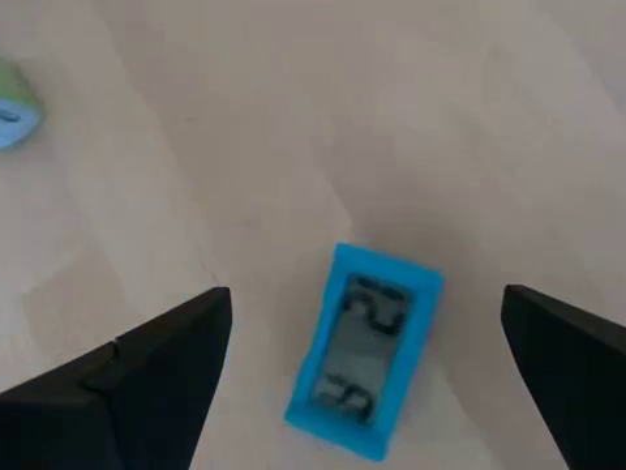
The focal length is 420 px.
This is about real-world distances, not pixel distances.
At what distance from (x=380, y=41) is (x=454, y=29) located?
26 millimetres

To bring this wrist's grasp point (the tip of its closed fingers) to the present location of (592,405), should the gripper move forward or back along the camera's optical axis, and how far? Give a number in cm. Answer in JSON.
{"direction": "back", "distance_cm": 3.5}

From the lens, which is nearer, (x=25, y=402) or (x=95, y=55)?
(x=25, y=402)

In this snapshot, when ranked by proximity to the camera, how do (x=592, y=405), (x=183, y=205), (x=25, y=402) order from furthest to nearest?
(x=183, y=205)
(x=592, y=405)
(x=25, y=402)

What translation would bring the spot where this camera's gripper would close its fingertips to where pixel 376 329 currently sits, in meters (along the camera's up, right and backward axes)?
(-0.012, 0.005, -0.025)

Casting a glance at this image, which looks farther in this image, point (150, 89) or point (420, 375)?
point (150, 89)

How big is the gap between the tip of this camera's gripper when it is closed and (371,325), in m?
0.028

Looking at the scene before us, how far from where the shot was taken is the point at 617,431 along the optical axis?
2.68 inches

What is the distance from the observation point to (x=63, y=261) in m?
0.179

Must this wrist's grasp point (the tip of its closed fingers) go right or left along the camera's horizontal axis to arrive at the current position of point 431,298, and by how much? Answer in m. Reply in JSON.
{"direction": "right", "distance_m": 0.020}

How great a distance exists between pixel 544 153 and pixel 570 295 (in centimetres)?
4.7

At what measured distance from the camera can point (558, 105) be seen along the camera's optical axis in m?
0.134

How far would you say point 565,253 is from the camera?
0.133m

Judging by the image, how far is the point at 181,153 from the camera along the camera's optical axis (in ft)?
0.546

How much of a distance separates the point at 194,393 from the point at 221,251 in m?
0.081

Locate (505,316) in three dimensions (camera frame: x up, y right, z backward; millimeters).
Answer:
(-21, 49, -105)

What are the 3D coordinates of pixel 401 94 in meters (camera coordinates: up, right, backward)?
(0.049, 0.031, -0.147)

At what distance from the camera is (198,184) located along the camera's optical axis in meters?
0.164

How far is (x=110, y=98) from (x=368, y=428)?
0.158m

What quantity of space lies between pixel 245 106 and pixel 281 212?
4.2 cm

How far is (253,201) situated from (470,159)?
0.257 ft

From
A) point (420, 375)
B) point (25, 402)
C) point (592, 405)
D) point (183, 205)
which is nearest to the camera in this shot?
point (25, 402)

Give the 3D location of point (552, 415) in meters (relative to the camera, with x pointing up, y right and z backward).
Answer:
(-0.038, 0.050, -0.086)

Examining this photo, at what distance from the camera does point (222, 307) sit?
10.1 centimetres

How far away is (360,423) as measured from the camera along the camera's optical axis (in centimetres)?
13.2

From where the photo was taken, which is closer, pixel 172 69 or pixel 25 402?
pixel 25 402

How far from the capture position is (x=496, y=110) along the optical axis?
0.139m
